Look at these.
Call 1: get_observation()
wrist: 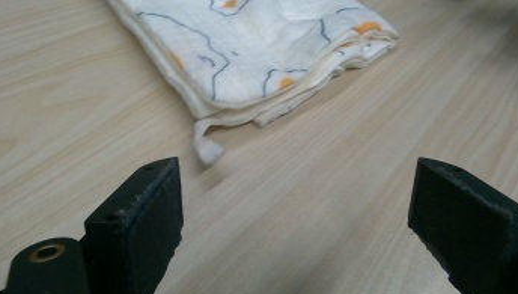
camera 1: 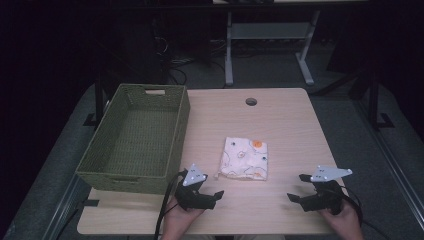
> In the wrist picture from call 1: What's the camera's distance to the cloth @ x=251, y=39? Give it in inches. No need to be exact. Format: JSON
{"value_in": 7}
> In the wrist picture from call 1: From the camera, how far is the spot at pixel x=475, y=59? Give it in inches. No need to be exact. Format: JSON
{"value_in": 9}
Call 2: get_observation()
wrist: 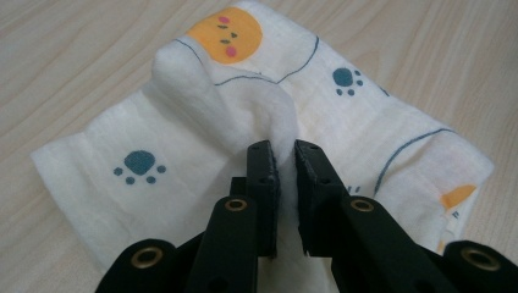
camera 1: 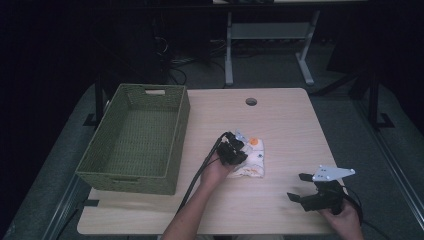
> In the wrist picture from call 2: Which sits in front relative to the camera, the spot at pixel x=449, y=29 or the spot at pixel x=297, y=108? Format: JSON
{"value": "spot at pixel x=297, y=108"}
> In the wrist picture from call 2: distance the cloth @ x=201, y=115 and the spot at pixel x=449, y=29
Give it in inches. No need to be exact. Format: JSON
{"value_in": 6}
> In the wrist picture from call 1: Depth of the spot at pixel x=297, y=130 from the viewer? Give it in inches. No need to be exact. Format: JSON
{"value_in": 7}
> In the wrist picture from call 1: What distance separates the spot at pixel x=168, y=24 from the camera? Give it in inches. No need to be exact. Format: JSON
{"value_in": 7}
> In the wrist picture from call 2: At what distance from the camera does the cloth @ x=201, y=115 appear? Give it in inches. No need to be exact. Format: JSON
{"value_in": 4}
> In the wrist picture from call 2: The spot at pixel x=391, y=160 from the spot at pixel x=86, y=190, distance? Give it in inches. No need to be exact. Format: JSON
{"value_in": 4}
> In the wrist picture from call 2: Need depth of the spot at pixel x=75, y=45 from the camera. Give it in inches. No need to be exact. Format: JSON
{"value_in": 6}
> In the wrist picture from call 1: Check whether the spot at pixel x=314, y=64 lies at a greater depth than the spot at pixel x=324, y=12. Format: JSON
{"value": false}
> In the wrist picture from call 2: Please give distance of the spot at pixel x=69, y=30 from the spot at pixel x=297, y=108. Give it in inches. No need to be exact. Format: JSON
{"value_in": 5}
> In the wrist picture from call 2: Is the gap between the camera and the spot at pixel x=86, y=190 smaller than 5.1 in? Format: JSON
{"value": true}
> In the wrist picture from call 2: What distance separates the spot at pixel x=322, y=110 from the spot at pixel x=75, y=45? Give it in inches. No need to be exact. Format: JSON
{"value_in": 5}
